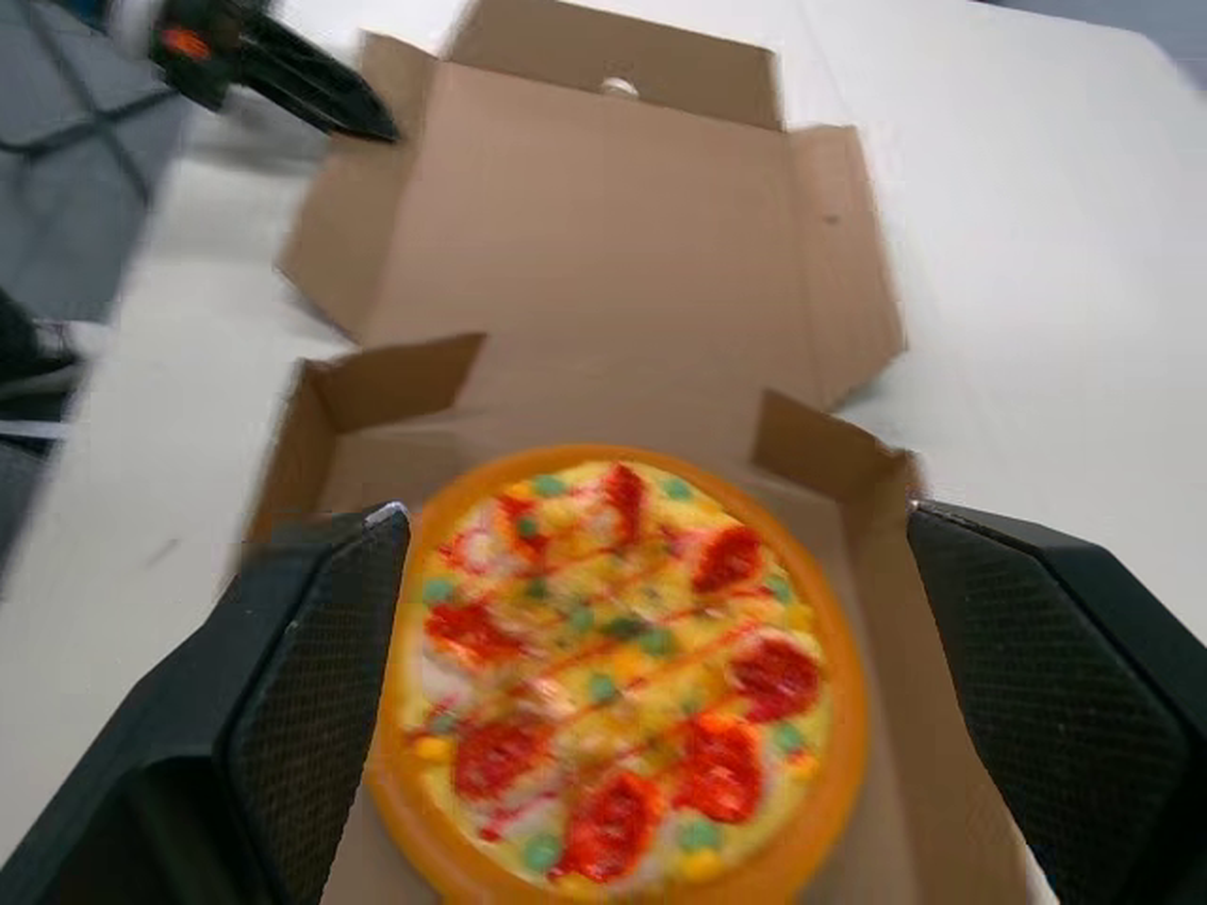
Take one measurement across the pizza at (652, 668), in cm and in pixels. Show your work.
Actual size ≈ 14.4 cm
Edges: (398, 735), (814, 627)
Size in the image = √((814 - 398)² + (735 - 627)²) = 430 px
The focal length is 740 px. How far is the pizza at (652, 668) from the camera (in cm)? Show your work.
Distance from the camera = focal length · actual size / size in the image = 740 · 14.4 / 430 = 24.8 cm
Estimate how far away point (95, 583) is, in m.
0.24
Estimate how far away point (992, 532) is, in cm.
8.4
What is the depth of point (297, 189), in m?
0.36
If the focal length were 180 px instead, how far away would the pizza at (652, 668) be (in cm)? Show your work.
Distance from the camera = focal length · actual size / size in the image = 180 · 14.4 / 430 = 6.0 cm
